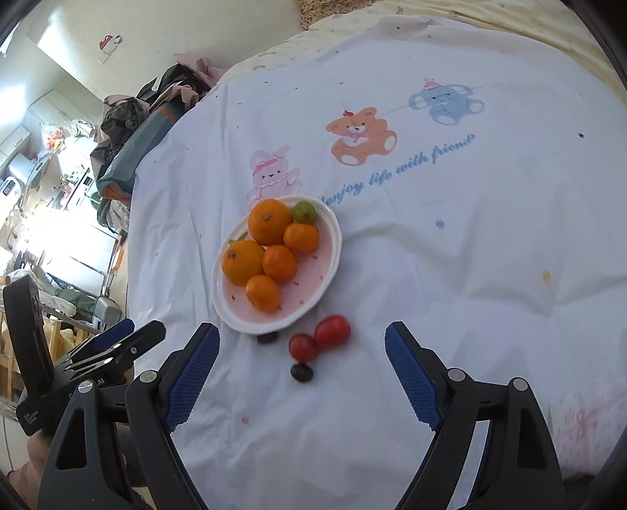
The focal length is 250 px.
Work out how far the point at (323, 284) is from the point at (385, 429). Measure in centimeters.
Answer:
15.9 cm
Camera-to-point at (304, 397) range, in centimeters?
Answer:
22.5 cm
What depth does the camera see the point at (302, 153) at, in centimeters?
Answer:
39.6 cm
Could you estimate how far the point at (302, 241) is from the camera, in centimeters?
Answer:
29.4 cm
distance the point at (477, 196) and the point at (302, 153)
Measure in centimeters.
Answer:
28.5 cm
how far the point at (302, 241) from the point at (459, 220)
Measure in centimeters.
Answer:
18.2 cm
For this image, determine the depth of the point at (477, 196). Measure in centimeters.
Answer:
22.6 cm
